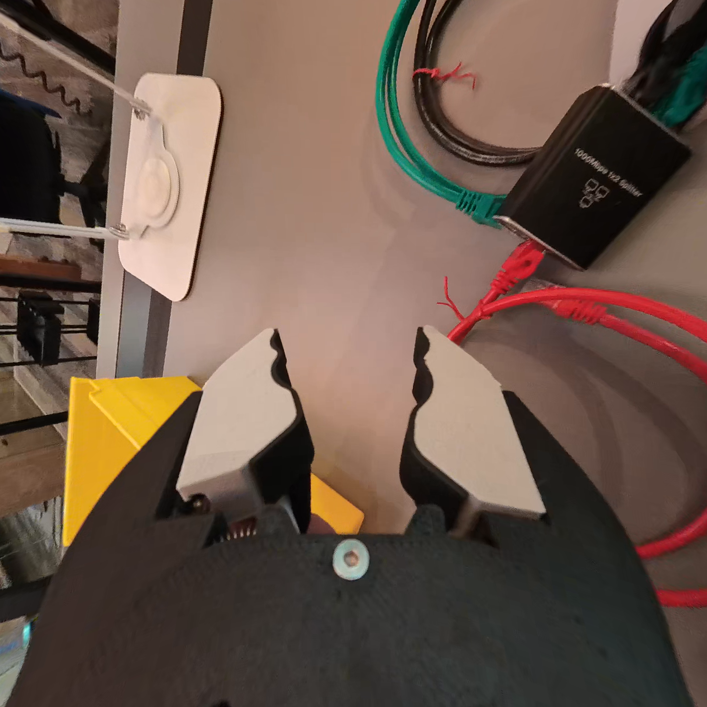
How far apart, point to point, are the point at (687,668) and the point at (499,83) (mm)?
336 mm
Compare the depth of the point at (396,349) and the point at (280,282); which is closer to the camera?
The point at (396,349)
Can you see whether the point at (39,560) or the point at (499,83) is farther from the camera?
The point at (39,560)
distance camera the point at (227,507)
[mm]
62 mm
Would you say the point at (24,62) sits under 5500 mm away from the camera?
Yes
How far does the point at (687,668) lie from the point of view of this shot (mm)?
156 mm
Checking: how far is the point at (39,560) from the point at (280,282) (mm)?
5152 mm
